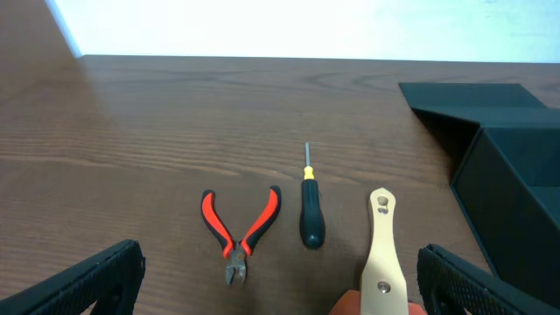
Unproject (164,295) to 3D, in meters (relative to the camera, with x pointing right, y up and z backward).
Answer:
(-0.098, -0.115, -0.237)

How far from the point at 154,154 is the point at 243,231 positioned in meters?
0.181

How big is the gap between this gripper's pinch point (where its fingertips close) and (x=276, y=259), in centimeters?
17.3

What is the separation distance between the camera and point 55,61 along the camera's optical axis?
24.44 inches

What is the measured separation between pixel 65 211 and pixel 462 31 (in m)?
0.698

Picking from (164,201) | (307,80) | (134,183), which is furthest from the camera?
(307,80)

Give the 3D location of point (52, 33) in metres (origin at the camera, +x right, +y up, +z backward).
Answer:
(-0.499, 0.272, -0.613)

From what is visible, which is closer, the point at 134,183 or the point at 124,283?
the point at 124,283

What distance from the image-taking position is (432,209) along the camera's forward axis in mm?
293

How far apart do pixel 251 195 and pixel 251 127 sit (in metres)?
0.133

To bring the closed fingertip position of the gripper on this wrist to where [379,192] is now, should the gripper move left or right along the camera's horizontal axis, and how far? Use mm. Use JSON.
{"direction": "right", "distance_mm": 101}

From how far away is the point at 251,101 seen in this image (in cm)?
47.4

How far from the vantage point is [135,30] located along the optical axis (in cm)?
63.1

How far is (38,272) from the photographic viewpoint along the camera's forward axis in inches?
10.08

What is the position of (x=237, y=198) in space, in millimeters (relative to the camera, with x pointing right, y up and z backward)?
(-49, -44, -315)

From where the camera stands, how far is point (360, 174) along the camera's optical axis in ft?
1.099

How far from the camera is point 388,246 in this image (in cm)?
24.6

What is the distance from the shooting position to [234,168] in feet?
1.152

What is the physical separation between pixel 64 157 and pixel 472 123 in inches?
19.48

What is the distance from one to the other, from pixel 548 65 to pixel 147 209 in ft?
2.399

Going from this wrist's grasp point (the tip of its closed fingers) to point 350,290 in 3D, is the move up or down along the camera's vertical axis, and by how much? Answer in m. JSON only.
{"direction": "down", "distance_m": 0.071}

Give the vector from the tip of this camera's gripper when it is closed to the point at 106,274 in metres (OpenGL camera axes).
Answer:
(-0.047, 0.002, 0.019)

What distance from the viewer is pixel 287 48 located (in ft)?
1.998

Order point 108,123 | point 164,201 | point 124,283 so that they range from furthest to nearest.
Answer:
point 108,123
point 164,201
point 124,283

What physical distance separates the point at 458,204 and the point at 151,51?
26.62 inches

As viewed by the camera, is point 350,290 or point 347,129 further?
point 347,129
